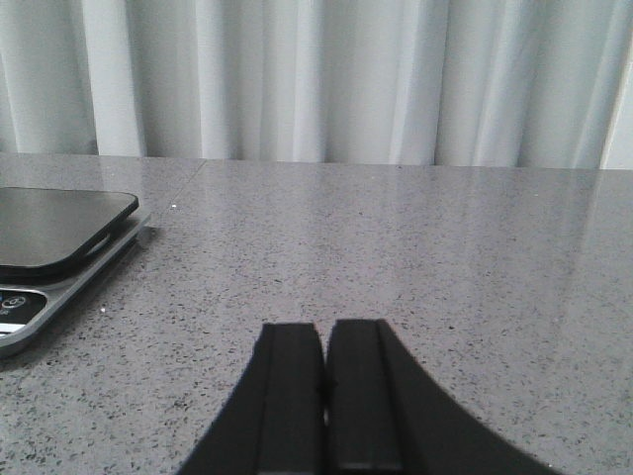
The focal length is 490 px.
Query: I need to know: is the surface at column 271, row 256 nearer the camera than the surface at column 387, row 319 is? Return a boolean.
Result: False
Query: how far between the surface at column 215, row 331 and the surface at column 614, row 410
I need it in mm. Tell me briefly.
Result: approx 219 millimeters
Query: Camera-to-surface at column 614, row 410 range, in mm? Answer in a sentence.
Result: The camera is 244 millimeters from the surface at column 614, row 410.
